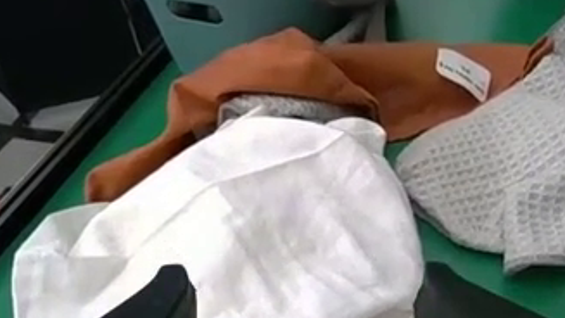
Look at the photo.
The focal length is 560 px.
between the spot at pixel (151, 298) and the spot at pixel (303, 52) which is further from camera spot at pixel (303, 52)
Report the depth value at the spot at pixel (422, 222). [cm] A rough figure will do. 38
How far does the spot at pixel (346, 0) lie from the point of view of this shot (cm)? A rough figure will do. 46
How far back is the spot at pixel (429, 104) relative to the spot at pixel (253, 137), as seen by the camera (cm)? A rough figure will do. 10
Could you estimate how far the spot at pixel (476, 232) is from the camera (cm)? A rough figure will do. 35
How far is the spot at pixel (253, 137) away from the spot at pixel (303, 52) (cm)? A rough figure will do. 8
